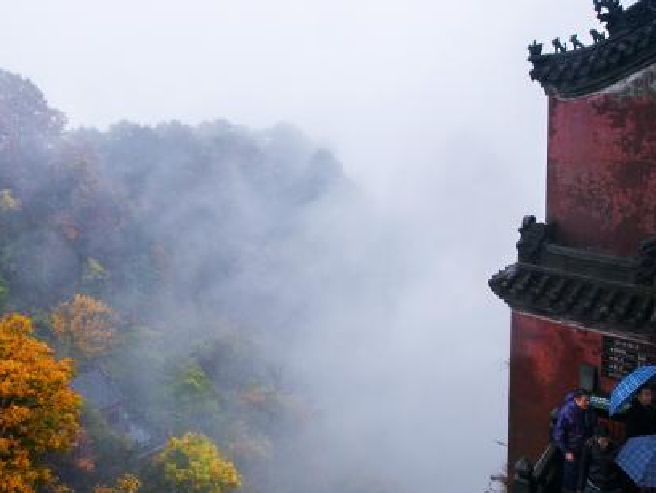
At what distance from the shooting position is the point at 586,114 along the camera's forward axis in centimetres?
1086

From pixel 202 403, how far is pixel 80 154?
15787 millimetres

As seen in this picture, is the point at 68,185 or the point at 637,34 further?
the point at 68,185

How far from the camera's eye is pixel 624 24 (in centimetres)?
1053

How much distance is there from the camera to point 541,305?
10.7m

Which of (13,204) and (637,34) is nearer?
(637,34)

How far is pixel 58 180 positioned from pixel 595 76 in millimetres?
30326

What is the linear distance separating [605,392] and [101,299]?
27.5 meters

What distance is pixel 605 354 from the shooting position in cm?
1038

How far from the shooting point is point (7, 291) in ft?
87.2

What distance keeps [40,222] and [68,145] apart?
6.01 meters

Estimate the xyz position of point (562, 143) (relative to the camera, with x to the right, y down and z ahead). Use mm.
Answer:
(3637, -1689, 11179)

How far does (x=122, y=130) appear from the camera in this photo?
50.3 metres

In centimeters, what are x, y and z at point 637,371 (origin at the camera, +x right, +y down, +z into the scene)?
(382, 153, 922)

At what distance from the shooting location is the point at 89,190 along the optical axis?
35.1 meters

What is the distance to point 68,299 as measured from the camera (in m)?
30.9

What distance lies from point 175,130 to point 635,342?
4740cm

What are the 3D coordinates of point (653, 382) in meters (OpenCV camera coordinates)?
(4.10, 1.70, 9.43)

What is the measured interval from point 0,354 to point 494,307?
64.7 meters

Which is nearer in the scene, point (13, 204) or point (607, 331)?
point (607, 331)

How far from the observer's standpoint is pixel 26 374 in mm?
14118
